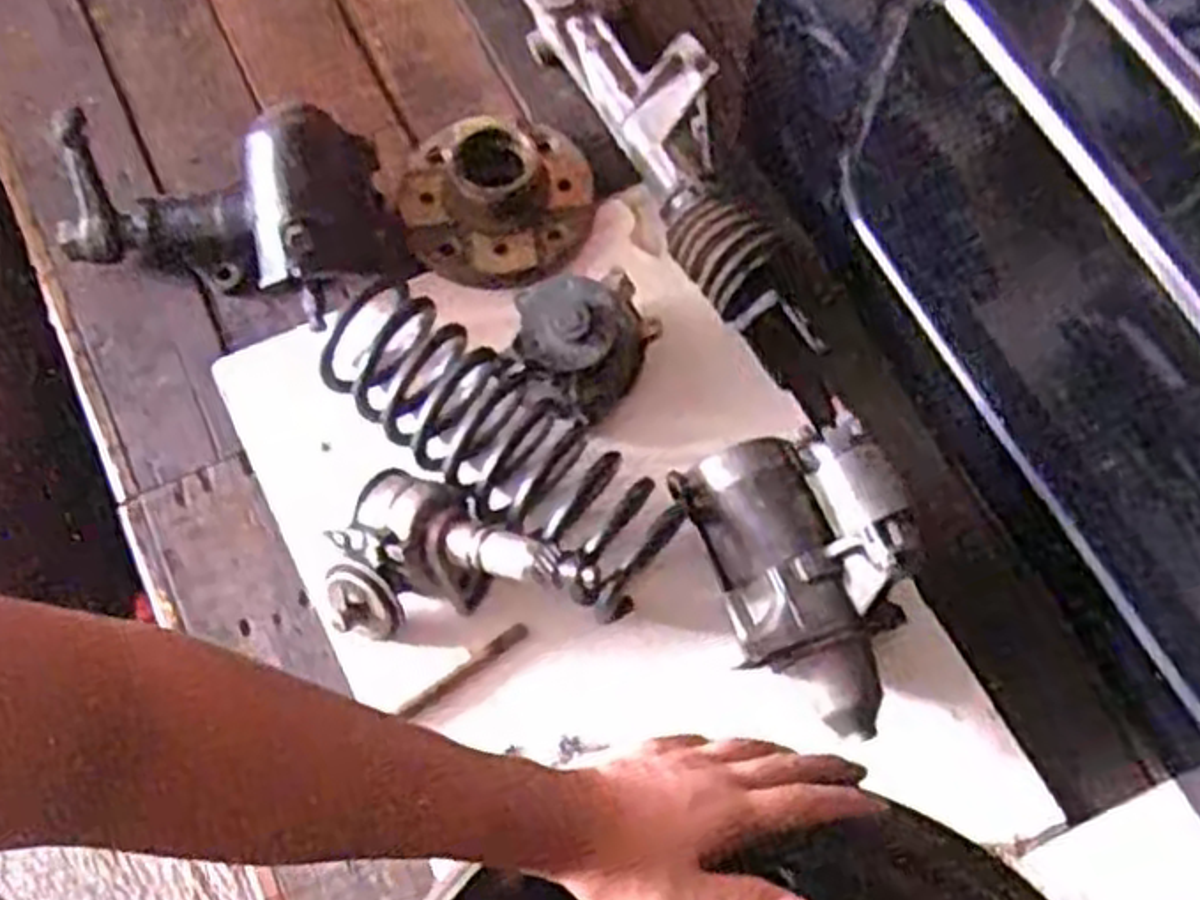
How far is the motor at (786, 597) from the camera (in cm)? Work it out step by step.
Opposite edges: (751, 439), (870, 739)
Real span ≈ 20.1 cm
Span in the image = √((870 − 751)² + (739 − 439)²) = 323 px
Focal length ≈ 1160 px
Distance = focal length × real span / span in the image = 1160 × 20.1 / 323 = 72.2 cm
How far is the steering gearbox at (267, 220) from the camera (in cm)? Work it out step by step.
Opposite edges: (57, 238), (405, 231)
Real span ≈ 24.8 cm
Span in the image = √((405 − 57)² + (238 − 231)²) = 348 px
Distance = focal length × real span / span in the image = 1160 × 24.8 / 348 = 82.7 cm
